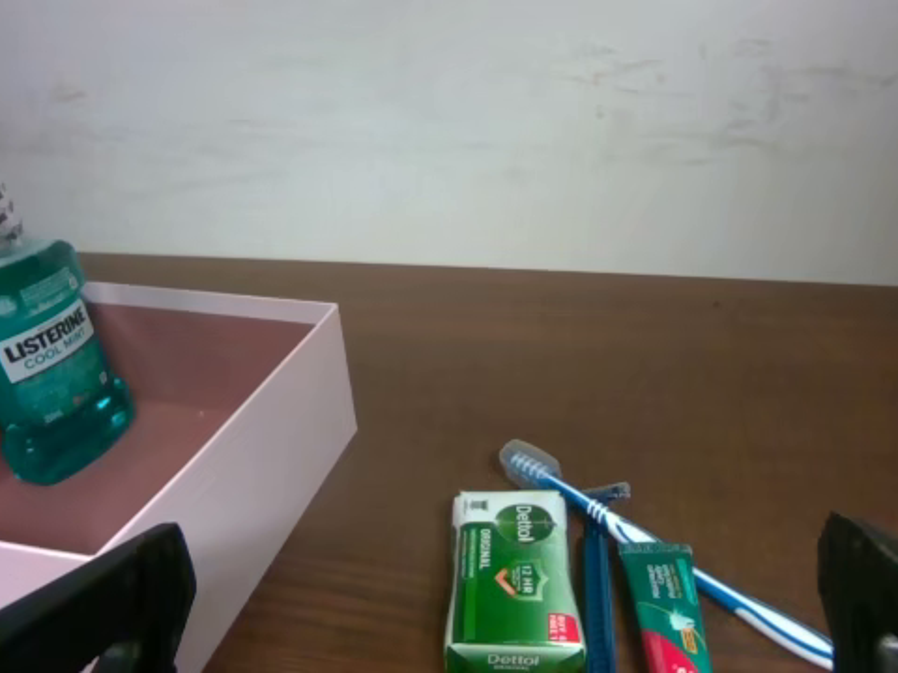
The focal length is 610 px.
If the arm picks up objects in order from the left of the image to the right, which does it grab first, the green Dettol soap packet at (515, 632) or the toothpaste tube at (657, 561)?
the green Dettol soap packet
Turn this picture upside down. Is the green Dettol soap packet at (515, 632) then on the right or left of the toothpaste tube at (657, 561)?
right
